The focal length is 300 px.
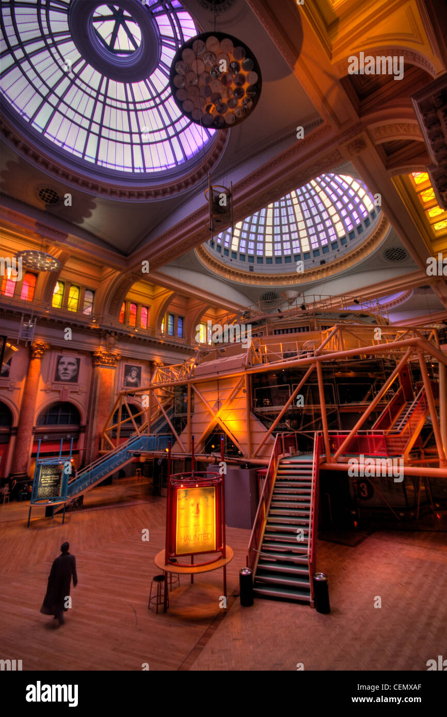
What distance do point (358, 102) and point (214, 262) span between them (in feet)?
62.3

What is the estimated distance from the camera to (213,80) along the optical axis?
23.8 ft

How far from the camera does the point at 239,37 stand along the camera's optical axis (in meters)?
10.8

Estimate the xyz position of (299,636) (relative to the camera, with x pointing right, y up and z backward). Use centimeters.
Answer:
(131, -483, -528)

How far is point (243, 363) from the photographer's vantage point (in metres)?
13.3

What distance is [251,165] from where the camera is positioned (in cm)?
1511

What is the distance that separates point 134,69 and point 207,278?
15606mm

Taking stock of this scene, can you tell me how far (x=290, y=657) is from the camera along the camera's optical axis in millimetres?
4727

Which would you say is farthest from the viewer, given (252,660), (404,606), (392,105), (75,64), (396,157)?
(75,64)

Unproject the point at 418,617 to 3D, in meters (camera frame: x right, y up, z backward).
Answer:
(3.71, -4.92, -5.78)

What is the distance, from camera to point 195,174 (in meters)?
17.4

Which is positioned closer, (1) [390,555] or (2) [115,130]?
(1) [390,555]

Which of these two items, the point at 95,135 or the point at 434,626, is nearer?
the point at 434,626

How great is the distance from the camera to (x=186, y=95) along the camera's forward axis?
303 inches

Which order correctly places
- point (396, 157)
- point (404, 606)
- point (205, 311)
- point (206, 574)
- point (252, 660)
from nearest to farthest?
point (252, 660), point (404, 606), point (206, 574), point (396, 157), point (205, 311)

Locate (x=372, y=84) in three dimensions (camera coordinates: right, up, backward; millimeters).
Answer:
(5316, 9742, -10812)

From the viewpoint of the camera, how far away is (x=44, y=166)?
15.8 m

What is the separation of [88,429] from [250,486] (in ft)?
51.9

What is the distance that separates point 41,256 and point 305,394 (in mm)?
15696

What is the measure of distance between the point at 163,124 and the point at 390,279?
19.5 metres

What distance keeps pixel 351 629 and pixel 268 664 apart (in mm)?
1851

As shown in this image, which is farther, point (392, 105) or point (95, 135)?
point (95, 135)

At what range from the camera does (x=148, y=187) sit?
18.0 metres
